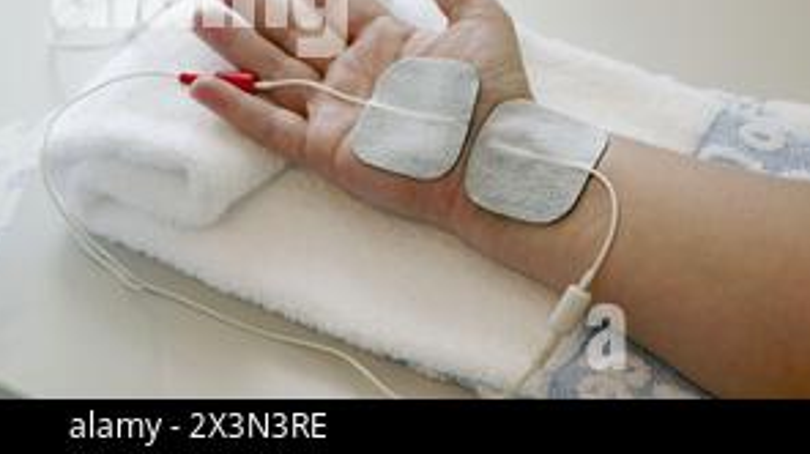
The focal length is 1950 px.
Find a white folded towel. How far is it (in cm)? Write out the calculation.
Pixel: (318, 225)
Endpoints: (61, 187), (690, 149)
Size in the image = sqrt((690 - 61)**2 + (187 - 149)**2) = 630 px
Real size ~ 23.0 cm
Depth = focal length * real size / size in the image = 1950 * 23.0 / 630 = 71.2 cm
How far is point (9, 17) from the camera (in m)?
0.831
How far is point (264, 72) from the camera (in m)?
0.753
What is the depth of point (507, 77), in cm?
72.1
